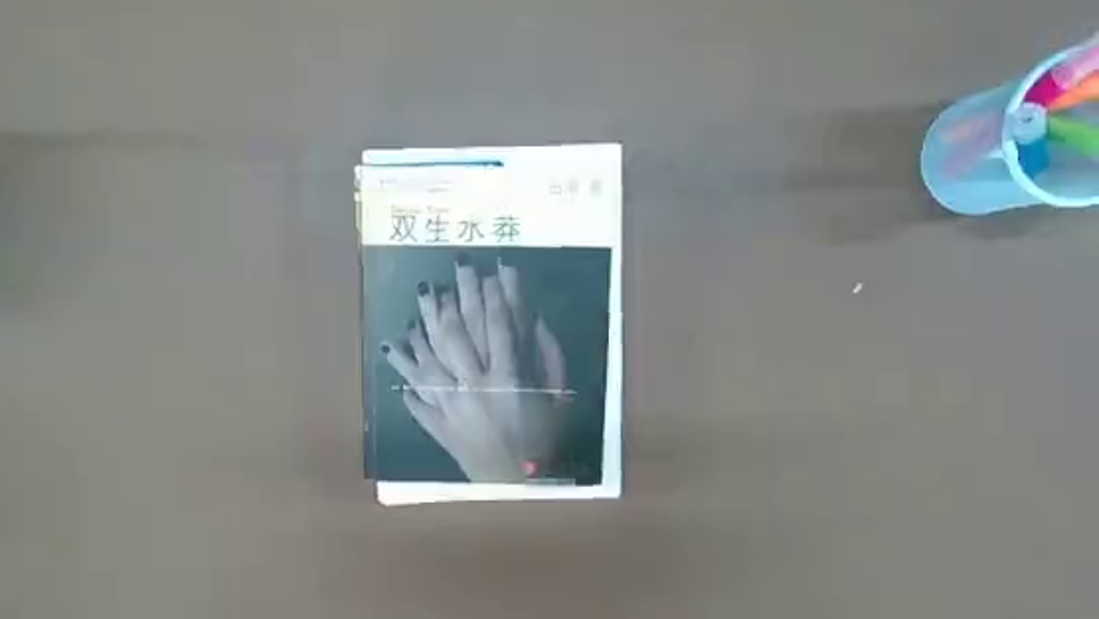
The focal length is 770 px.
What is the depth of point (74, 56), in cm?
53.8
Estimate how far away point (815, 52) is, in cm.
52.6
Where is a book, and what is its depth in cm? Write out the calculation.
Pixel: (491, 244)
Opposite edges: (488, 149), (497, 499)
Apparent span = √((497 - 488)² + (499 - 149)²) = 350 px
Physical span ≈ 23.5 cm
Depth = focal length × physical span / apparent span = 770 × 23.5 / 350 = 51.7 cm
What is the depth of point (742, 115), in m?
0.53
